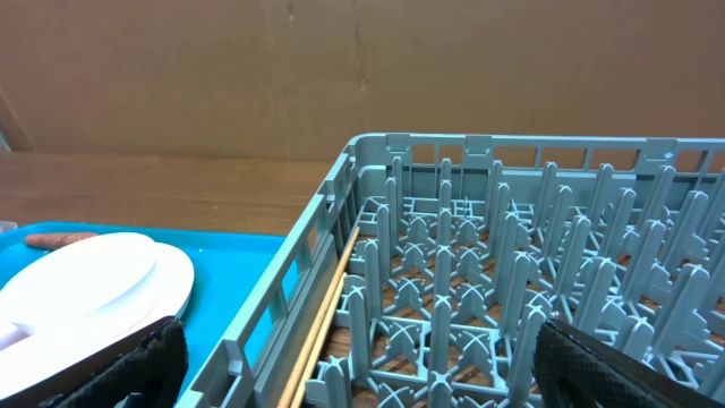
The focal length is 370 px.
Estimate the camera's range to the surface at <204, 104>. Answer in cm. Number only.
65.3
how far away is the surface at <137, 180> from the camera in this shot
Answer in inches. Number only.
24.8
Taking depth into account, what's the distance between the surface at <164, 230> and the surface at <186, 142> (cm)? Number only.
30.5
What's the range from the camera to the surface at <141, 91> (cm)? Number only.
67.0
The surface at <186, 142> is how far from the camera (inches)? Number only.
27.7
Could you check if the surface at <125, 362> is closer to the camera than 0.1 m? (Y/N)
Y
